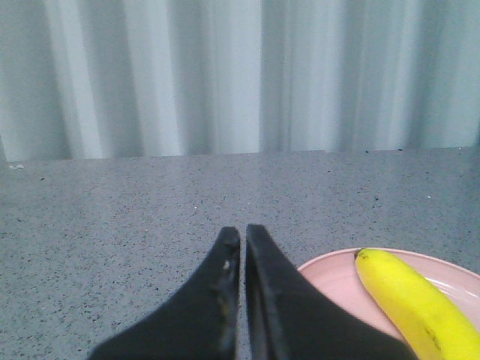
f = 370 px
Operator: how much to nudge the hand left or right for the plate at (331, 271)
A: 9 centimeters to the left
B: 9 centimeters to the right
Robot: B
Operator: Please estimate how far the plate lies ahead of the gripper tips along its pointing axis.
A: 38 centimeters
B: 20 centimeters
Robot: B
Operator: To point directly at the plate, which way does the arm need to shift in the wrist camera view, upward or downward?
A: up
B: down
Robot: B
